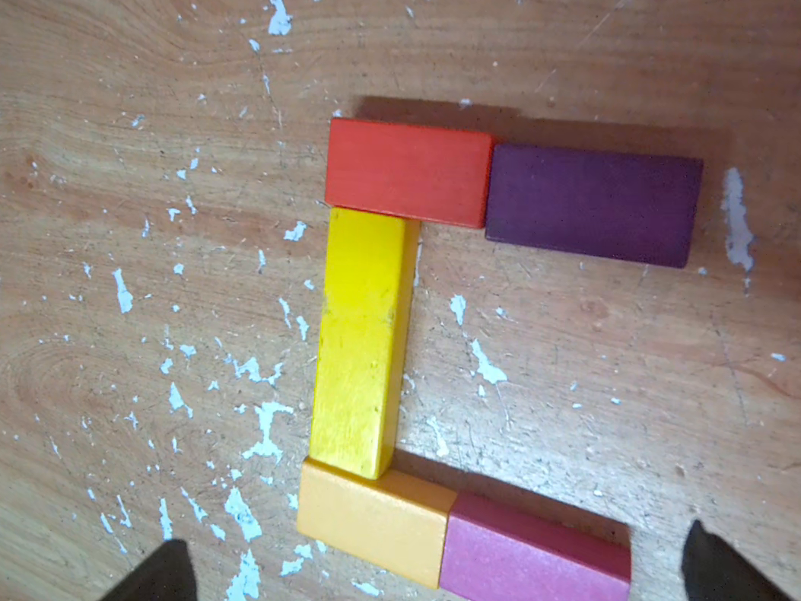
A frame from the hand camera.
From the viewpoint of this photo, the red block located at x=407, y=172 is 170 millimeters away.
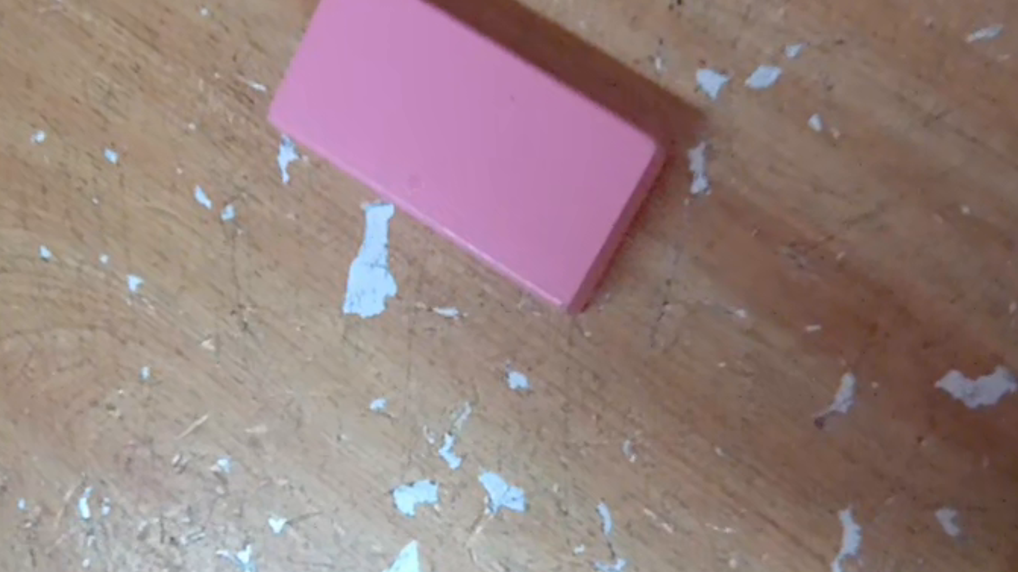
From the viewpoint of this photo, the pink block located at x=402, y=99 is 165 millimeters away.
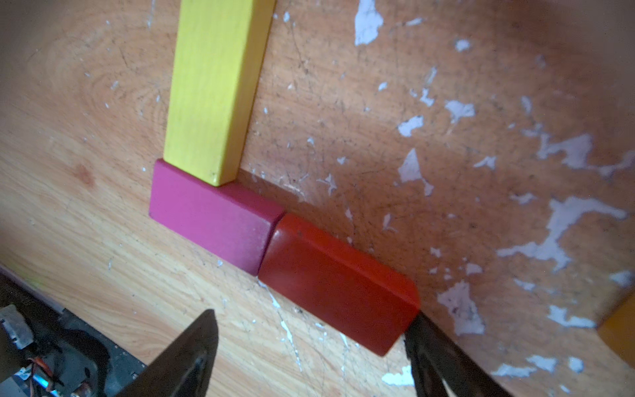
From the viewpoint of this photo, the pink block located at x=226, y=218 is 94 millimeters away.
